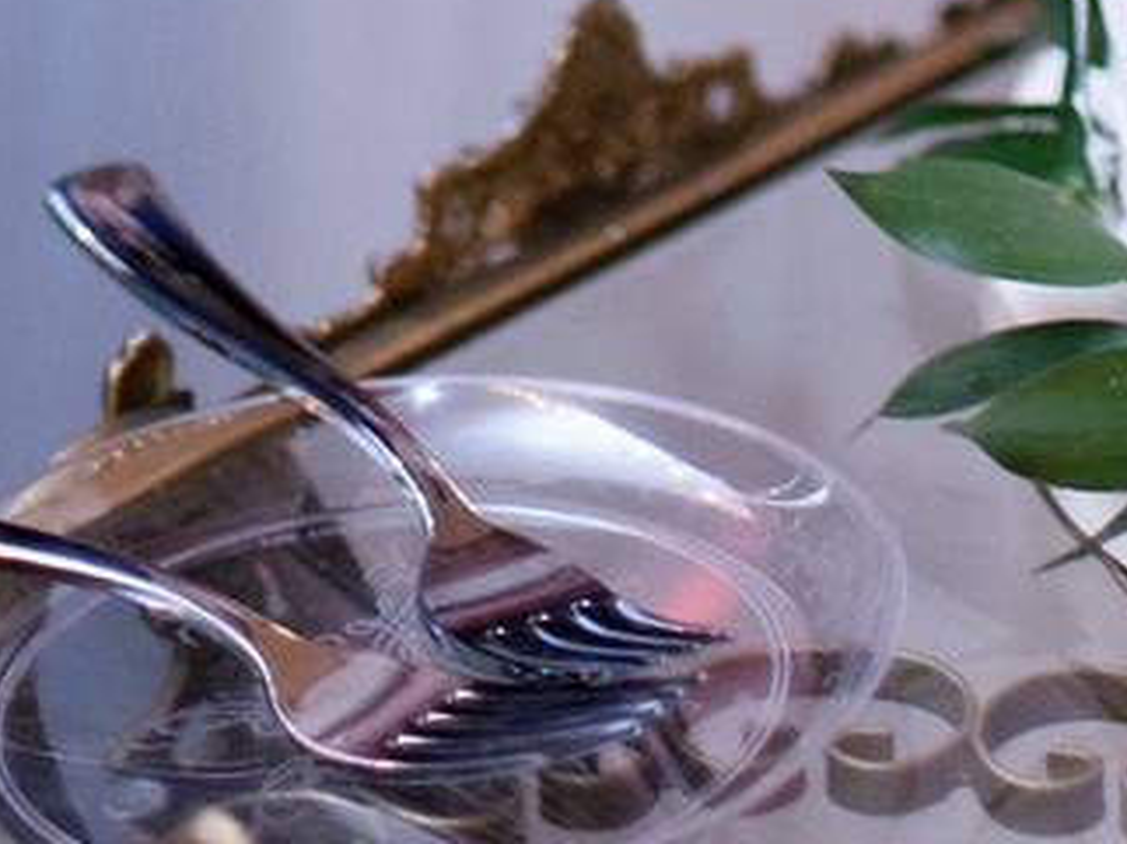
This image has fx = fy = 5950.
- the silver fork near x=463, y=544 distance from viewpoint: 94.9 cm
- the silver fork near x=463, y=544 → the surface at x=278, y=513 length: 4.3 cm
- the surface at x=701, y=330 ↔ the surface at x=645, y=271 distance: 3.7 cm
